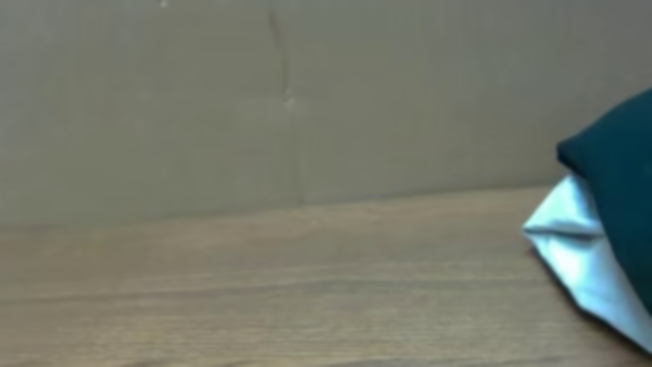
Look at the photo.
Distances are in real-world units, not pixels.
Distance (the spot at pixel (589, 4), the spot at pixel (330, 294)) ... 31.6 cm
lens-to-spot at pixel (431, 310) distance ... 44.7 cm
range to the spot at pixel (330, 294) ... 48.2 cm
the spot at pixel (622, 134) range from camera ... 38.1 cm
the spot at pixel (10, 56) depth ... 61.4 cm
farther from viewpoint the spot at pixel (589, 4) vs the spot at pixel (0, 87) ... the spot at pixel (0, 87)
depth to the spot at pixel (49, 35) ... 60.0 cm
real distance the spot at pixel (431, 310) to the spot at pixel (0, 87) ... 49.1 cm
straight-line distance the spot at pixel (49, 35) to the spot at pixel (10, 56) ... 5.2 cm
